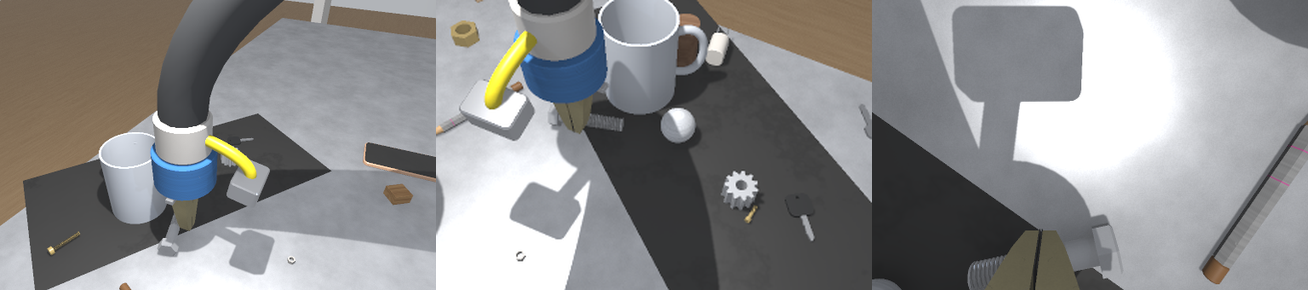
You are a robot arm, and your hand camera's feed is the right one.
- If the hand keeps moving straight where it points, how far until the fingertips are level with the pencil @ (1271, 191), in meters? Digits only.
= 0.015
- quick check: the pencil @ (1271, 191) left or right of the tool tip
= right
